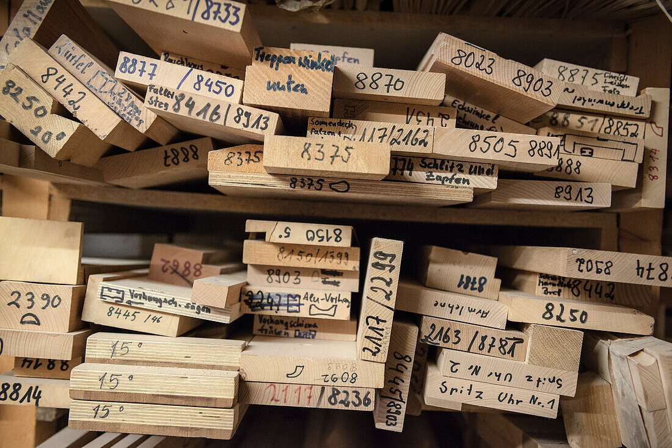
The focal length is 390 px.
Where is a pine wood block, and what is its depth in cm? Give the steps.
Position in the image: (155, 419)
Opposite edges: (71, 414), (237, 422)
Size in pixels = sqrt((237 - 71)^2 + (422 - 414)^2) = 166 px
Real size ≈ 14.0 cm
Depth = focal length * real size / size in pixels = 390 * 14.0 / 166 = 32.9 cm
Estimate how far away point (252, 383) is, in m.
0.34
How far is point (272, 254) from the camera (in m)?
0.36
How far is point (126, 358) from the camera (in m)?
0.33
